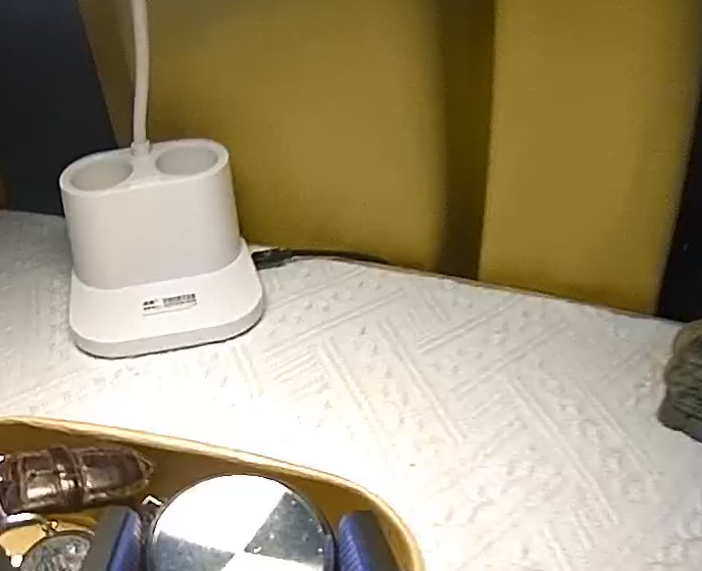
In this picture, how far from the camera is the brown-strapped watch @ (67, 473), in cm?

Roughly 15.1 cm from the viewpoint.

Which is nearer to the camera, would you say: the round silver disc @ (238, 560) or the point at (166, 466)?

The nearer one is the round silver disc @ (238, 560).

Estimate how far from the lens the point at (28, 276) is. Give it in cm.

Around 35.1 cm.

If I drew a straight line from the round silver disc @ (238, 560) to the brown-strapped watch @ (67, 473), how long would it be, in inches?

2.8 in

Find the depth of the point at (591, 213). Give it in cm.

Looks like 31.0 cm.

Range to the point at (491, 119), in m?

Approximately 0.314 m.

